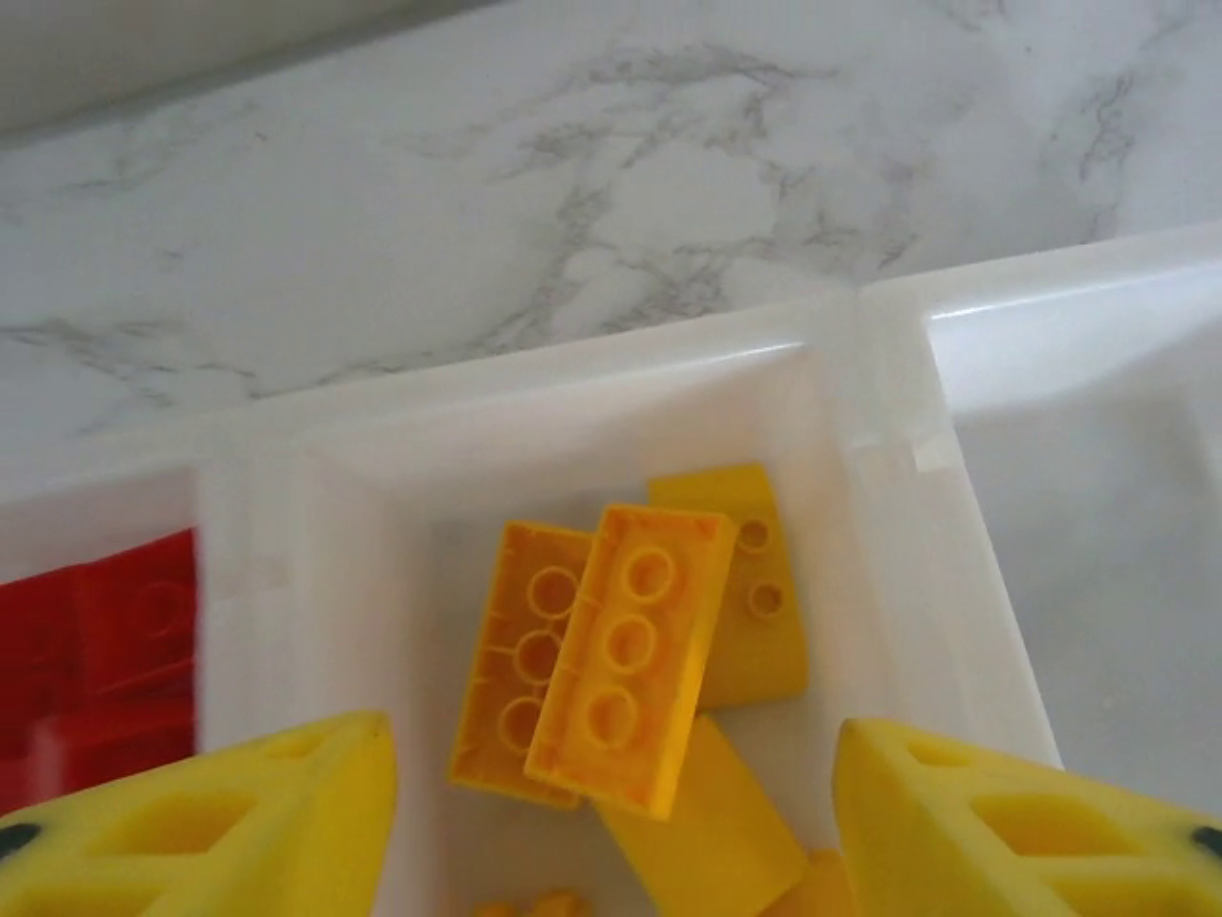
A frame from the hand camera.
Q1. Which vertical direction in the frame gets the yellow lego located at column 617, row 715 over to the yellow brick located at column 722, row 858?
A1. down

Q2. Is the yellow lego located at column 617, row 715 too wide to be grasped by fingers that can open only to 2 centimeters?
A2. Yes.

